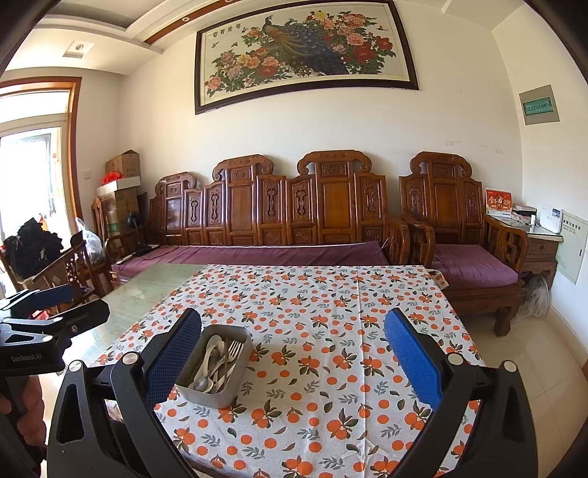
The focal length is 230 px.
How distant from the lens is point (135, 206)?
6.022 feet

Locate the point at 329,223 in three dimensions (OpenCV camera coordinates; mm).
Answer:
(249, -167, 1542)

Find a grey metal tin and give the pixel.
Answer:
(217, 389)

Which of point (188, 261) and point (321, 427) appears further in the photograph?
point (188, 261)

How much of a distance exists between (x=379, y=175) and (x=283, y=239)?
0.818 metres

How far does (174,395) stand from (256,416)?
18.8 cm

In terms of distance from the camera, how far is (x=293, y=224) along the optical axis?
160.1 cm

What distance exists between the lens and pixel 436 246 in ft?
4.223

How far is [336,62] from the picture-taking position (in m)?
1.234

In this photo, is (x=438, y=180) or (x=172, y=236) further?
(x=172, y=236)

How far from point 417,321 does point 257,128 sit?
1645 mm

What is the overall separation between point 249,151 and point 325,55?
3.232ft

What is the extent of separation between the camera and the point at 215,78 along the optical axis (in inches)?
56.92

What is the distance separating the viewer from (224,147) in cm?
166.3

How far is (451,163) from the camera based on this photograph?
4.118 feet

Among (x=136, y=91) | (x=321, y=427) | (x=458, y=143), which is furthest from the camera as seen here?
(x=136, y=91)

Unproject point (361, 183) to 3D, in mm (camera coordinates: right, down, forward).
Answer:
(471, -440, 1458)

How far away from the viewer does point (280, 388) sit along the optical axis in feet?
1.282
